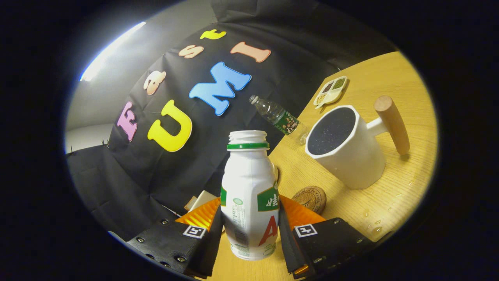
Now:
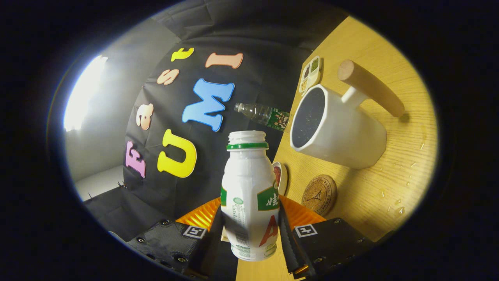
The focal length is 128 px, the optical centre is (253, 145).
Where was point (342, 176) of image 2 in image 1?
[334, 191]
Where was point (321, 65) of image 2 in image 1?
[345, 86]
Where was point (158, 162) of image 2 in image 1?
[150, 129]
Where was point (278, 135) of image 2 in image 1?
[277, 136]
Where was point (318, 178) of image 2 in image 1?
[310, 188]
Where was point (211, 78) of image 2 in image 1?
[231, 64]
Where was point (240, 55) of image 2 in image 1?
[267, 51]
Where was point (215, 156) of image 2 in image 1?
[209, 138]
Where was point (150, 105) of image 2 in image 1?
[163, 73]
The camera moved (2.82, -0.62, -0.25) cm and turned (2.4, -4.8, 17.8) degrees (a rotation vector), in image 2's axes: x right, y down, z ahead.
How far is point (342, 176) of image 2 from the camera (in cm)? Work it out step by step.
Match in image 1: (334, 191)
Lens distortion: too large to triangulate
Depth by eye ≈ 14.5 cm
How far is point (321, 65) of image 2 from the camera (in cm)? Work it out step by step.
Match in image 1: (345, 86)
Lens distortion: too large to triangulate
Depth by eye ≈ 31.1 cm
